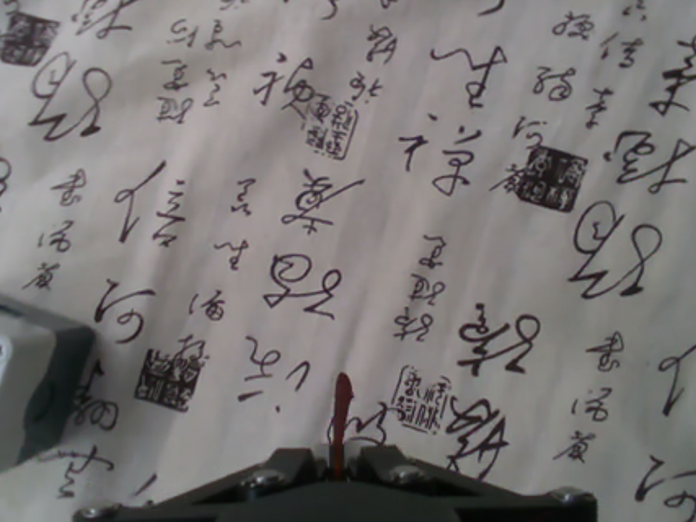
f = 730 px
Let me check the distance from the spot at (87, 92) to the spot at (101, 51).
[A] 1.1 centimetres [B] 2.4 centimetres [C] 5.0 centimetres [D] 0.5 centimetres
Answer: B
What's the camera depth reading for the spot at (411, 452)?
[A] 39.0 centimetres [B] 10.4 centimetres [C] 5.4 centimetres [D] 20.1 centimetres
Answer: A
For this image, determine the depth of the spot at (101, 51).
[A] 76.0 centimetres [B] 40.7 centimetres
Answer: B
What's the depth of the spot at (87, 92) in this frame?
[A] 166.2 centimetres [B] 65.2 centimetres [C] 104.1 centimetres [D] 40.8 centimetres
Answer: D
Compute the depth of the spot at (553, 36) in camera coordinates.
[A] 9.7 centimetres [B] 19.4 centimetres [C] 4.9 centimetres [D] 38.6 centimetres
Answer: D
What's the camera's distance to the spot at (374, 353)?
[A] 20.9 centimetres [B] 74.1 centimetres [C] 39.3 centimetres
Answer: C
